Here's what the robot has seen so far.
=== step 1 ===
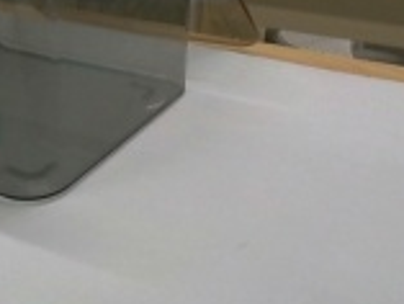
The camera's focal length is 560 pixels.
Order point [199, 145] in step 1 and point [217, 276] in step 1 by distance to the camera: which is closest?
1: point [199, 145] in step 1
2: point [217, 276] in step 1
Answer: 2: point [217, 276] in step 1
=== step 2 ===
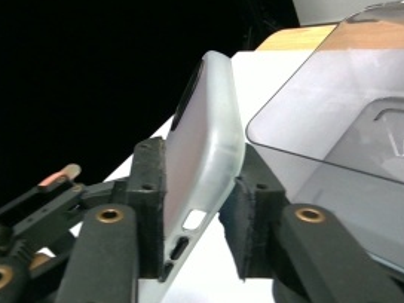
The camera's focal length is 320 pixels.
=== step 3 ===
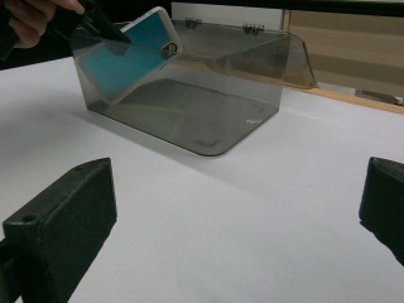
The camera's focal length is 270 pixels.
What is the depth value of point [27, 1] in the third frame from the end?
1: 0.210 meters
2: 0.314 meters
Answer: 1: 0.210 meters
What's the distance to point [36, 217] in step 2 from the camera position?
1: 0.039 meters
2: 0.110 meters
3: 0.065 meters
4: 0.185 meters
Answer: 4: 0.185 meters
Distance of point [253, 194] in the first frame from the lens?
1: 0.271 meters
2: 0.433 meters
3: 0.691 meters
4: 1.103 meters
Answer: 1: 0.271 meters
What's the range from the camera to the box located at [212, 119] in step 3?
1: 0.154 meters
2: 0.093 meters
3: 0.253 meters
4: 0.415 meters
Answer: 3: 0.253 meters
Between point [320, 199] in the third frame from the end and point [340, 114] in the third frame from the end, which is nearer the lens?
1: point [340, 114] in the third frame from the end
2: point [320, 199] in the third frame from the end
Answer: 2: point [320, 199] in the third frame from the end
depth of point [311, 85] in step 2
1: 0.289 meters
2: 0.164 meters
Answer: 1: 0.289 meters
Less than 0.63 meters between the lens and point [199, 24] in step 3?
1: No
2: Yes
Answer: 2: Yes
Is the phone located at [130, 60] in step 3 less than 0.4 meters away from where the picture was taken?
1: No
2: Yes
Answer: 2: Yes
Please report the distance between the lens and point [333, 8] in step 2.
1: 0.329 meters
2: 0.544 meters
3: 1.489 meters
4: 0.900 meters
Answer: 3: 1.489 meters
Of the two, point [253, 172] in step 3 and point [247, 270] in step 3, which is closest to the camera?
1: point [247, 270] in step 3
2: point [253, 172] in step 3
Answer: 1: point [247, 270] in step 3
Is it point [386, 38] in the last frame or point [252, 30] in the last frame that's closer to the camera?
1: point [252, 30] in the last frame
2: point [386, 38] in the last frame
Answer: 1: point [252, 30] in the last frame
